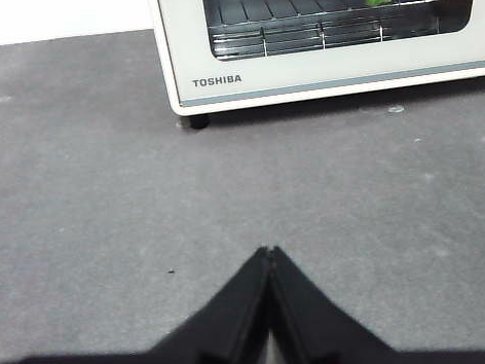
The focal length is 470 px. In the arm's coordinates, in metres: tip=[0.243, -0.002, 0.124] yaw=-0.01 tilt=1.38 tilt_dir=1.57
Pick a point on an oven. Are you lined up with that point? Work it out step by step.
Oven: pixel (344, 14)
Where the gripper would land if lowered vertically: below the picture
Error right in the picture ≈ 0.061 m
Error up in the picture ≈ 0.307 m
Picture right, in the arm's axes = (cos(yaw), sin(yaw)) = (cos(-0.01), sin(-0.01)) = (1.000, -0.010)
Picture up, in the arm's axes = (-sin(yaw), cos(yaw)) = (0.010, 1.000)
Move = error right * picture right + error up * picture up = 0.061 * (1.000, -0.010) + 0.307 * (0.010, 1.000) = (0.064, 0.306) m
New position = tip + move = (0.243, -0.002) + (0.064, 0.306) = (0.307, 0.304) m
Length of the move = sqrt(0.064^2 + 0.306^2) = 0.313 m
Lined up (within 0.02 m)? 0.313 >= 0.02, so no
